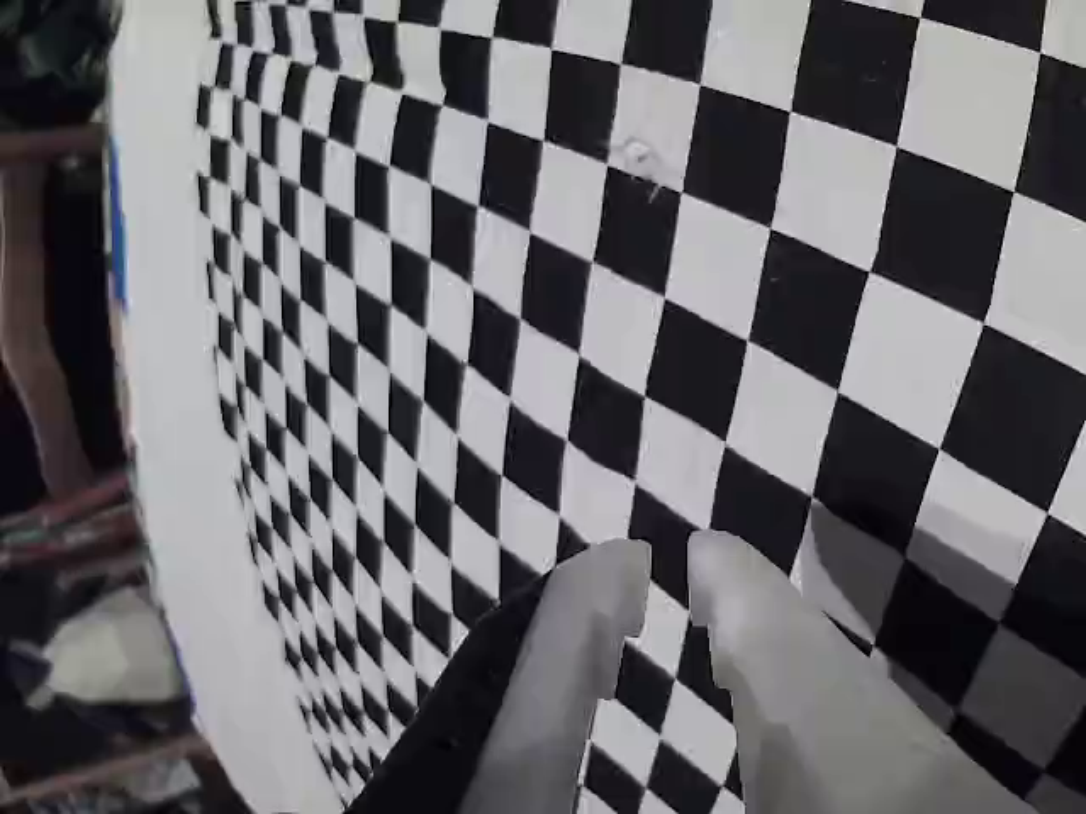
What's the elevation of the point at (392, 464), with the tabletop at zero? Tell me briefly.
It's 0.0 centimetres up.
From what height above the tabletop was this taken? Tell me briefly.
It's 12.0 centimetres up.
